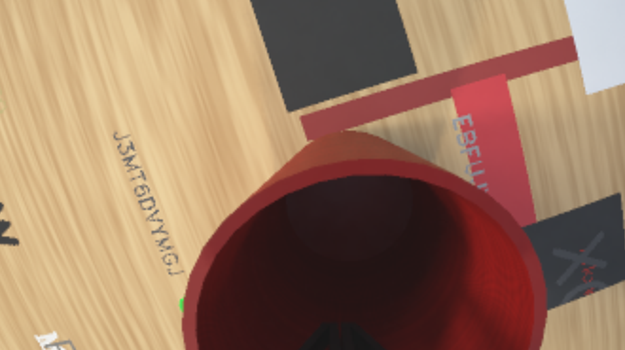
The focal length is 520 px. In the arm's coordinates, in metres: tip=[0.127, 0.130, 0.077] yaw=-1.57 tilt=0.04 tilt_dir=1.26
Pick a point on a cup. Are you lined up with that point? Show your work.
Cup: pixel (368, 277)
Where the gripper would land: (334, 223)
Offset right in the image: about 0.013 m
Offset up in the image: about -0.016 m
Image right, in the arm's axes = (cos(yaw), sin(yaw)) = (cos(-1.57), sin(-1.57)) = (0.001, -1.000)
Image up, in the arm's axes = (-sin(yaw), cos(yaw)) = (1.000, 0.001)
Move = offset right * image right + offset up * image up = 0.013 * (0.001, -1.000) + (-0.016) * (1.000, 0.001) = (-0.016, -0.013) m
New position = tip + move = (0.127, 0.130) + (-0.016, -0.013) = (0.111, 0.117) m
Length of the move = sqrt((-0.016)^2 + (-0.013)^2) = 0.021 m
Lined up (within 0.02 m)? 0.021 >= 0.02, so no
